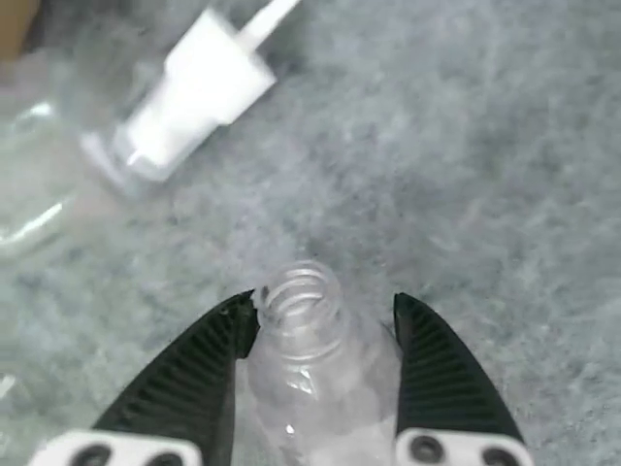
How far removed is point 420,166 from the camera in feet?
0.45

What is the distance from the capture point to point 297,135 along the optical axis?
0.13 meters

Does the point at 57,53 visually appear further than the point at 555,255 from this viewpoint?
No

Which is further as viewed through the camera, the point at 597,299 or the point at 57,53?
the point at 597,299

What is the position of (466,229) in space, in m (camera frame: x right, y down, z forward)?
(0.048, -0.002, 0.144)

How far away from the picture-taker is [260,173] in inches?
5.35

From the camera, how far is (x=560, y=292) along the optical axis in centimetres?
15.2

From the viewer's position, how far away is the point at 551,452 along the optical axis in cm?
17.2

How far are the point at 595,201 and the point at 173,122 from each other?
0.13 m

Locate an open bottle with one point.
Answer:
(315,388)

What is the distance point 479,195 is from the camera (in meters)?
0.14

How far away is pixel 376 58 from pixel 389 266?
6.5 centimetres

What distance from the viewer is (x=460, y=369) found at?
98 millimetres

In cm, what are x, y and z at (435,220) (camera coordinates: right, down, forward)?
(3.8, -0.4, 14.2)

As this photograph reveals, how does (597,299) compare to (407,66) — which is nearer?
(407,66)

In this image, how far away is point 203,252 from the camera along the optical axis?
143 mm

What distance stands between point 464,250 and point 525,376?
56 millimetres

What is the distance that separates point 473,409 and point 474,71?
0.09 m
